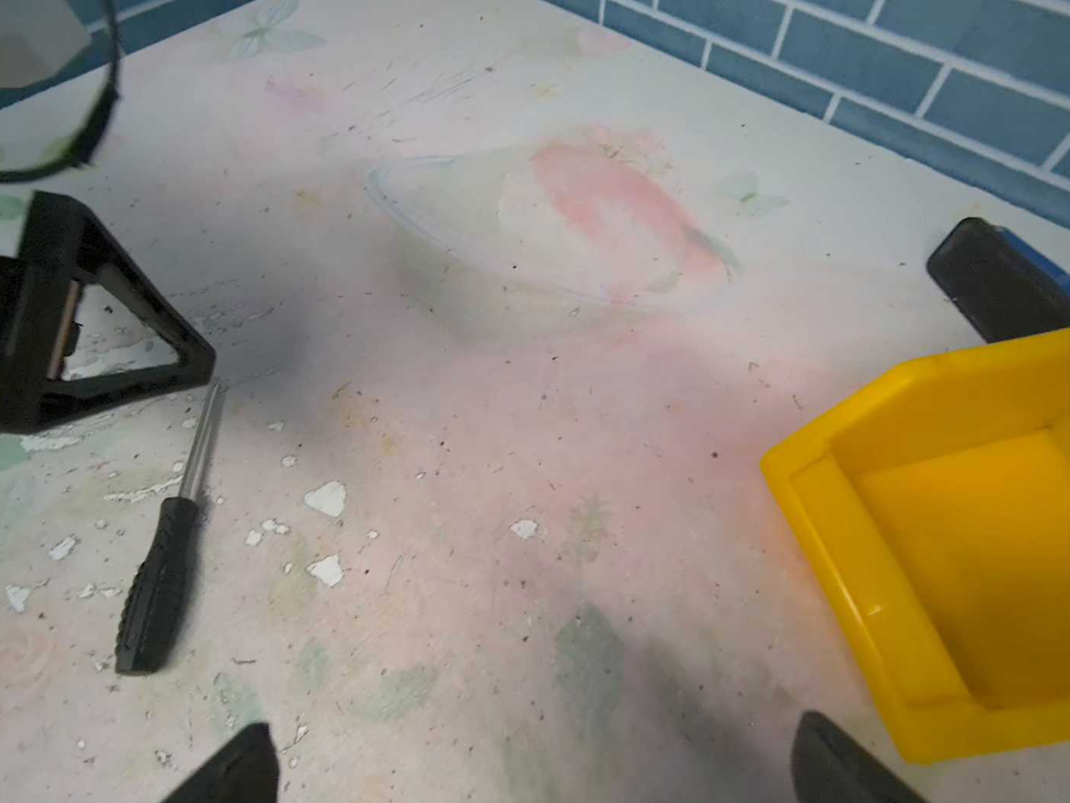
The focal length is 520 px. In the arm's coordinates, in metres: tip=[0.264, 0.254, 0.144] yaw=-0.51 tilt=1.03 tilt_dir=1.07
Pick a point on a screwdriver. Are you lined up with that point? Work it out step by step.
Screwdriver: at (151, 615)
Where the gripper would land if it went straight down: (524, 769)
Error right in the image ≈ -0.161 m
Error up in the image ≈ 0.054 m
Image right, in the arm's axes = (cos(yaw), sin(yaw)) = (cos(-0.51), sin(-0.51)) = (0.873, -0.488)
Image up, in the arm's axes = (-sin(yaw), cos(yaw)) = (0.488, 0.873)
Move = error right × image right + error up × image up = -0.161 × (0.873, -0.488) + 0.054 × (0.488, 0.873) = (-0.114, 0.126) m
New position = tip + move = (0.264, 0.254) + (-0.114, 0.126) = (0.150, 0.380) m
Length of the move = √((-0.114)² + 0.126²) = 0.170 m
Lined up (within 0.02 m)? 0.170 ≥ 0.02, so no
